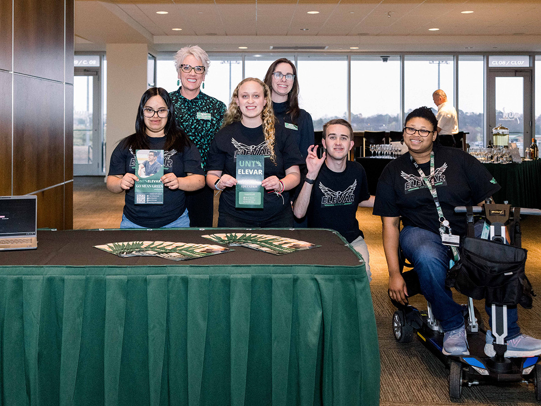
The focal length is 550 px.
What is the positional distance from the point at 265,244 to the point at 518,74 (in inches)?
501

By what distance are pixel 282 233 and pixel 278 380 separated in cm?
77

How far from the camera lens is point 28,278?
1.71m

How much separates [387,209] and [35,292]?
174 cm

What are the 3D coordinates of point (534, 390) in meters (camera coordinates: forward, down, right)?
(2.53, 0.83, 1.17)

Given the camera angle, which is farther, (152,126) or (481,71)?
(481,71)

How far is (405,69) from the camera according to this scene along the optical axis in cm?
1294

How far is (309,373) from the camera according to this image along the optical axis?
5.87ft

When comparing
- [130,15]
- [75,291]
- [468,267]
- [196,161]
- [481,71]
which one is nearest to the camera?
[75,291]

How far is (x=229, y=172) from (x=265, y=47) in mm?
9988

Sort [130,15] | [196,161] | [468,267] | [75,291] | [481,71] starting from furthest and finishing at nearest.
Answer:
[481,71]
[130,15]
[196,161]
[468,267]
[75,291]

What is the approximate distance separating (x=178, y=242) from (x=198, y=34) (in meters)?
9.86

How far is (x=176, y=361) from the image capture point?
1778 mm

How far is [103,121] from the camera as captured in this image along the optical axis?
13557 millimetres

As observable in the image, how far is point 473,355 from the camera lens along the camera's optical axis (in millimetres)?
2466

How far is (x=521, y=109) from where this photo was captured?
13109 mm

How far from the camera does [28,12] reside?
2819 millimetres

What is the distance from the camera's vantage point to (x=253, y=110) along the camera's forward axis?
264 cm

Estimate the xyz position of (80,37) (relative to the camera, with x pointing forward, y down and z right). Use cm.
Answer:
(1089, -334, -383)

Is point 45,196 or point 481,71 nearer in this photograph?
point 45,196

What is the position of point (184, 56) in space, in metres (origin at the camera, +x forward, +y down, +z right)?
(2.95, -0.79, -0.47)

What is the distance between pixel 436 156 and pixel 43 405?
2091 mm

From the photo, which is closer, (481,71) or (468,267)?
(468,267)
